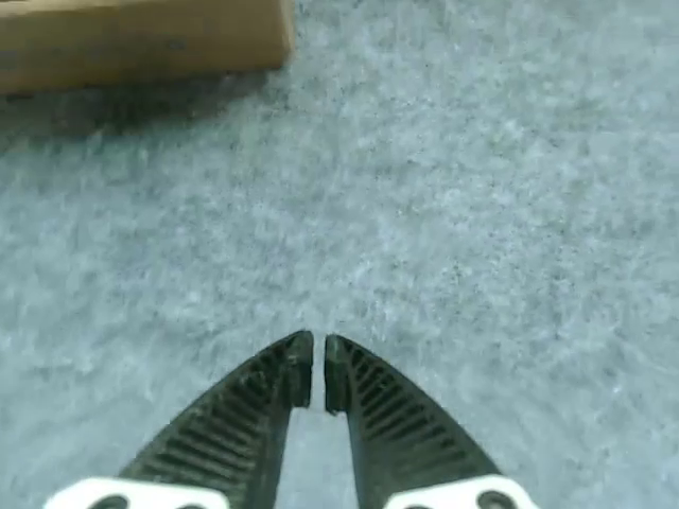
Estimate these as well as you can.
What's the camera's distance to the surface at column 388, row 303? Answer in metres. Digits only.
0.189

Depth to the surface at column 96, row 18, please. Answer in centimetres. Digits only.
16.1

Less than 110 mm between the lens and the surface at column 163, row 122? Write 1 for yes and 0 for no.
0

